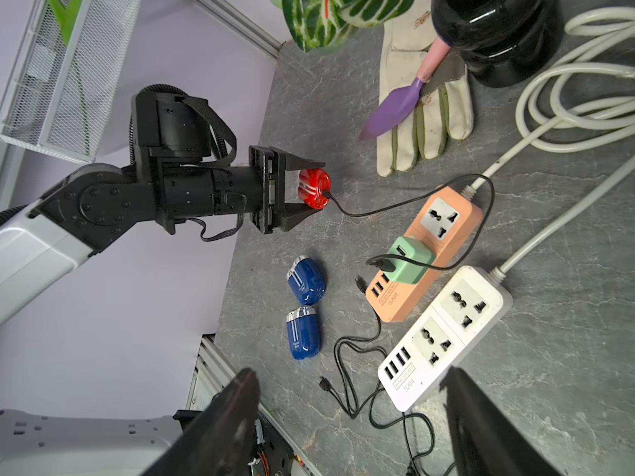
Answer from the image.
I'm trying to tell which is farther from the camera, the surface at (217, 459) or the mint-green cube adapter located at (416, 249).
the mint-green cube adapter located at (416, 249)

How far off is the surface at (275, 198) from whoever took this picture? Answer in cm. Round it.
approximately 33 centimeters

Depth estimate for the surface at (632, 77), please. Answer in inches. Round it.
approximately 8 inches

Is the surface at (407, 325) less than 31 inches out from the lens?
yes

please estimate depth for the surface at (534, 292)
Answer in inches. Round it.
approximately 9 inches

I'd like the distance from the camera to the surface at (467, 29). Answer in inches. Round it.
approximately 9 inches

